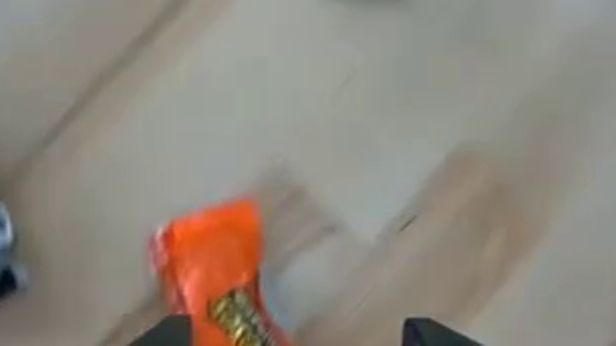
Estimate how far the orange bar @ column 246, row 342 lies from the point at column 304, row 81 in the physical scene. [cm] Number only.
Answer: 8.8
Is the point at column 270, row 15 nearer to the camera than the orange bar @ column 246, row 342, or the other way round?
Answer: orange bar @ column 246, row 342
From where this photo was taken, how far away is the point at column 411, row 260 (cm)? Number only.
Answer: 21.9
Determine the distance from the point at column 498, row 218 to the point at column 75, row 208. [cm] Number only.
Answer: 14.0
Estimate the true distance between the point at column 514, row 57 and the point at column 411, row 260. [cm] Number only.
Answer: 8.0
